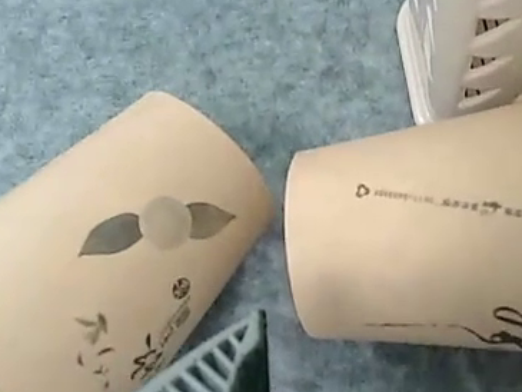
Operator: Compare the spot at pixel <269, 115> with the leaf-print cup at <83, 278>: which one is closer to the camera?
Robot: The leaf-print cup at <83, 278>, it seems.
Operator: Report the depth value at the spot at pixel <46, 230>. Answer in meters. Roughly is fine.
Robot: Estimated at 0.15 meters.
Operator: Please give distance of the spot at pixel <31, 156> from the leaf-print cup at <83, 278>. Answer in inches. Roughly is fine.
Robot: It comes to 4 inches.
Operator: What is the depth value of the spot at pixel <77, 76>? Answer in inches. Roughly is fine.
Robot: That's 9 inches.
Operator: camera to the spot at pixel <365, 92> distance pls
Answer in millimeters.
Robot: About 210 millimeters.
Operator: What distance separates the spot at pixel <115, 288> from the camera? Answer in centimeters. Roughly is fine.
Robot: It's about 15 centimeters away.
